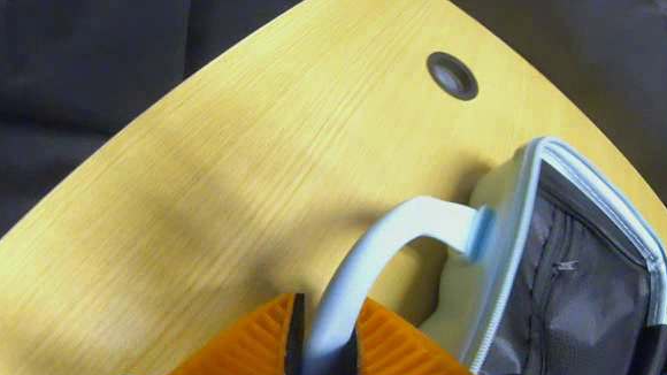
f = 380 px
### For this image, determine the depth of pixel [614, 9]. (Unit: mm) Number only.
249

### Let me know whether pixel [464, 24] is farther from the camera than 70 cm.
No

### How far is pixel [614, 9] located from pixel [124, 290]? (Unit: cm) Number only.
47.3

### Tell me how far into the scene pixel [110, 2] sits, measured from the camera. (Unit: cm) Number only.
29.8

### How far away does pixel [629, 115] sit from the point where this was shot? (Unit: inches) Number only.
13.3

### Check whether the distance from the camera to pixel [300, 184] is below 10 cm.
No

